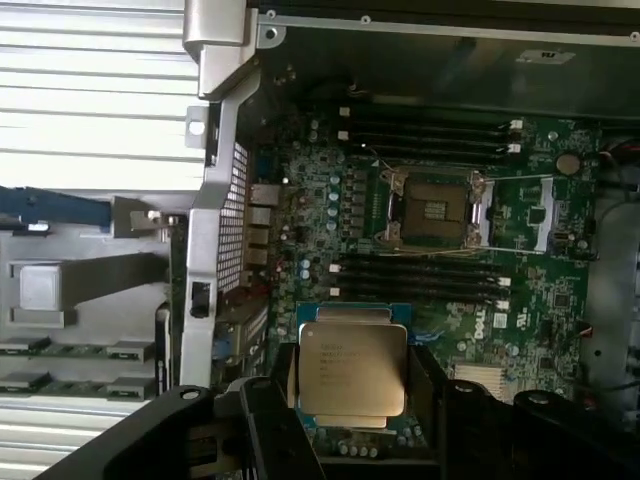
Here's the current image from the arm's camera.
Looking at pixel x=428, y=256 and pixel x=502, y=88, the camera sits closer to pixel x=502, y=88.
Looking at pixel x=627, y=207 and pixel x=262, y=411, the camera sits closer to pixel x=262, y=411.
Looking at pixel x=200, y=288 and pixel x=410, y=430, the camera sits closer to pixel x=200, y=288.
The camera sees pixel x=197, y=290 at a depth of 21 cm.
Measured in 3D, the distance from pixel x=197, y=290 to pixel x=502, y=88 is 26 cm.
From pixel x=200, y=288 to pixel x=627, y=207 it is 38 cm.
